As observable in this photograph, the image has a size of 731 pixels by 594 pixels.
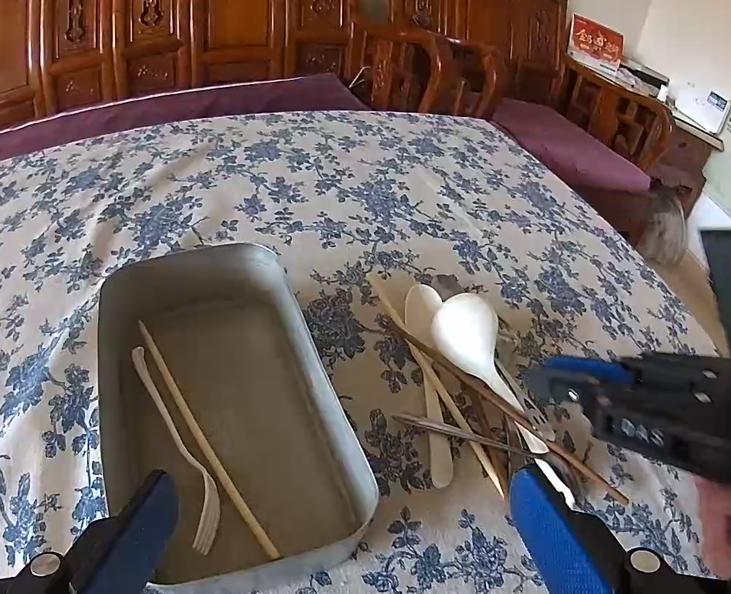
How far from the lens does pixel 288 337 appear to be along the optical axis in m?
0.303

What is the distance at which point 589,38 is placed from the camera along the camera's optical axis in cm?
135.7

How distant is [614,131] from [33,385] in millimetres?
1573

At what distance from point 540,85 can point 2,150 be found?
170.9cm

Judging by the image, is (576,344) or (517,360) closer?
(517,360)

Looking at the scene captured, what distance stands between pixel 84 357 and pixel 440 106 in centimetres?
78.5

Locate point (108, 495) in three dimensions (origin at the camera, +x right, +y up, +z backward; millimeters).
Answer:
(-115, -86, -158)

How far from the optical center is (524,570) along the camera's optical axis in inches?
8.13

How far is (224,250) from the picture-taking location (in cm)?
29.5

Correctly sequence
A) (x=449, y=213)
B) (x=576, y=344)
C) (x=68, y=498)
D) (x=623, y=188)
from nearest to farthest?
(x=68, y=498) → (x=576, y=344) → (x=449, y=213) → (x=623, y=188)

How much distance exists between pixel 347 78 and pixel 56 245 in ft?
3.578

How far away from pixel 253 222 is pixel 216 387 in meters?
0.194

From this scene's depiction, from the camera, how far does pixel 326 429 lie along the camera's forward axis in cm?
25.6

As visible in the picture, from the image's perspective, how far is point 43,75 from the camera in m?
0.883

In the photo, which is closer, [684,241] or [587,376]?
[587,376]

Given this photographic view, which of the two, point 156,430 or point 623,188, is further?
point 623,188

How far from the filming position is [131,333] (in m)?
0.277

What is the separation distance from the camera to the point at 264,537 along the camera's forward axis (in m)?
0.203

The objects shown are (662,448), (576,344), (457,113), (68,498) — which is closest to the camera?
(662,448)

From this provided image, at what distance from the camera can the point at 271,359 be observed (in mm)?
292

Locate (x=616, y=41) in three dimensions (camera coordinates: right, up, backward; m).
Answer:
(1.027, 1.083, -1.365)

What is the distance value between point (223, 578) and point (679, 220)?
76.94 inches

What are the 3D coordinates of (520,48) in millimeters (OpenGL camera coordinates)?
(557, 907, -1327)
